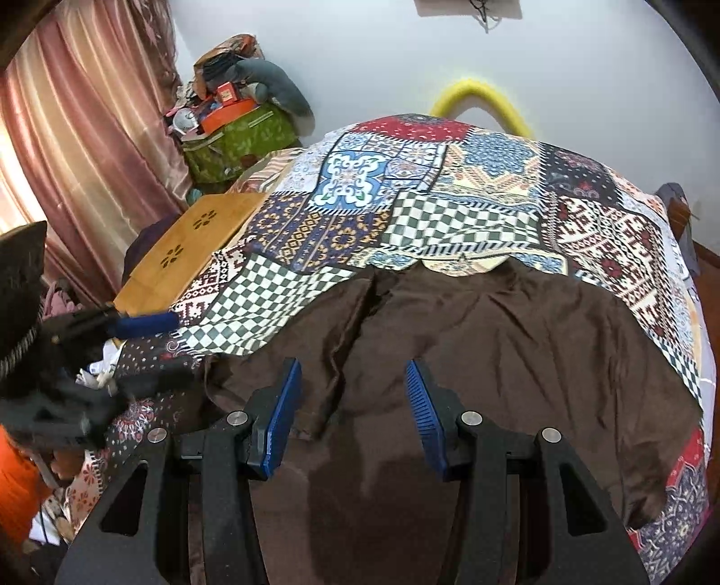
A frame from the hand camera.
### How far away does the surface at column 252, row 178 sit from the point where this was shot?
About 77.0 cm

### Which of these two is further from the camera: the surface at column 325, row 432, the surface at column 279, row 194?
The surface at column 279, row 194

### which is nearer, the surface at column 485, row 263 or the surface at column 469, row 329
The surface at column 469, row 329

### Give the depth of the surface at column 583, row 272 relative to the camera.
About 19.2 cm

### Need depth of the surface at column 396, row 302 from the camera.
About 24.1 cm

